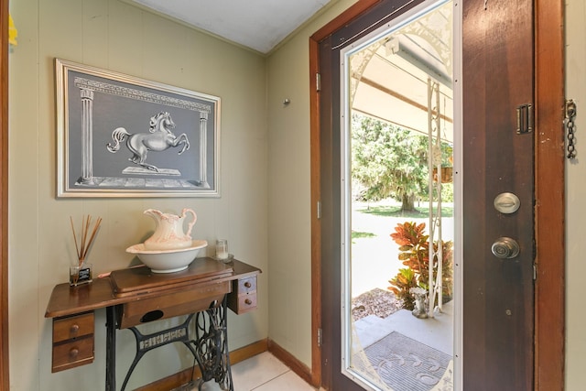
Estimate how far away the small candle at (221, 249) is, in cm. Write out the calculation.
Opposite edges: (222, 239), (222, 259)
True size ~ 13.5 cm
Apparent size = 259 - 239 = 20 px
Focal length ~ 260 px
Distance from the camera = focal length * true size / apparent size = 260 * 13.5 / 20 = 175.5 cm
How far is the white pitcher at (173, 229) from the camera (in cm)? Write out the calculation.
Opposite edges: (143, 213), (196, 213)
True size ~ 27.4 cm
Apparent size = 196 - 143 = 53 px
Distance from the camera = focal length * true size / apparent size = 260 * 27.4 / 53 = 134.4 cm
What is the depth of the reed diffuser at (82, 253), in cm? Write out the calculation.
Opposite edges: (86, 216), (86, 283)
True size ~ 35.2 cm
Apparent size = 283 - 216 = 67 px
Distance from the camera = focal length * true size / apparent size = 260 * 35.2 / 67 = 136.6 cm
